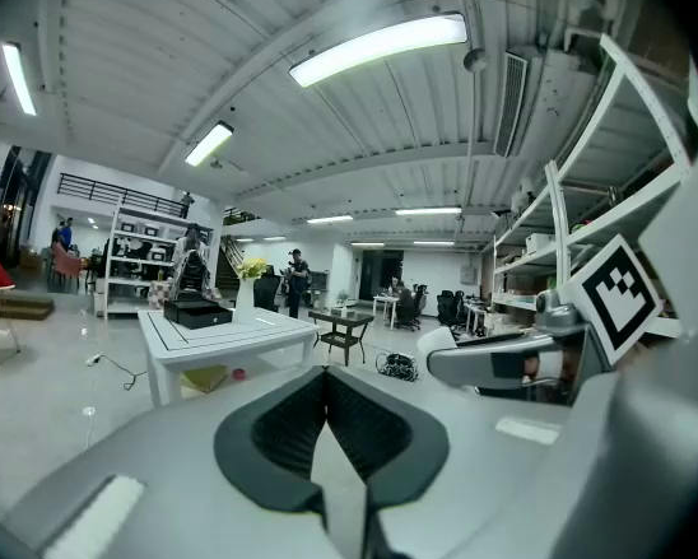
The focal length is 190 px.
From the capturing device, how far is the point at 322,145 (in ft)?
7.71

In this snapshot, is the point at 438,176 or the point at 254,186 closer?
the point at 438,176

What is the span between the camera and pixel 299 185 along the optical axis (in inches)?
127.91

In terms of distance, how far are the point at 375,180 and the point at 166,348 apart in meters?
3.61

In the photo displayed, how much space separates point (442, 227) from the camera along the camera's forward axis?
16.407 feet

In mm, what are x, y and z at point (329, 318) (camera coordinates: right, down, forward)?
(-219, 447, 2123)

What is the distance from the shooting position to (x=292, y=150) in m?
2.45

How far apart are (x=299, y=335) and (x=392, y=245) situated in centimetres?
490.3

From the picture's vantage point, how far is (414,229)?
5320 millimetres

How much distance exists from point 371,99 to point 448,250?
4.76 m

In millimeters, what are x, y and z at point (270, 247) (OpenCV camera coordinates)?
(-2292, -942, 5289)

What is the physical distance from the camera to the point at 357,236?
5.50 m

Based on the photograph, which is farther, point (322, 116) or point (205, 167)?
point (205, 167)

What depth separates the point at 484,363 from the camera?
12.5 centimetres

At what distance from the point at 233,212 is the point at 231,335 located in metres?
5.75

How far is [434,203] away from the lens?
3839 mm

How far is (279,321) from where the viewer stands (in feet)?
3.36

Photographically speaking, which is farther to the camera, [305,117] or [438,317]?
[438,317]

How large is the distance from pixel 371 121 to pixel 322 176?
1257mm

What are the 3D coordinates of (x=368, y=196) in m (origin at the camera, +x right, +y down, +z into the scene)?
(0.442, -1.766, 3.910)

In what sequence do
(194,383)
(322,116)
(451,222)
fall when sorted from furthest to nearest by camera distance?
(451,222) > (322,116) > (194,383)

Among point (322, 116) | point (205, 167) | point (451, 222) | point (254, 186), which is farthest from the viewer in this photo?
point (451, 222)

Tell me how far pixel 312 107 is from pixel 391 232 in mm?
4123
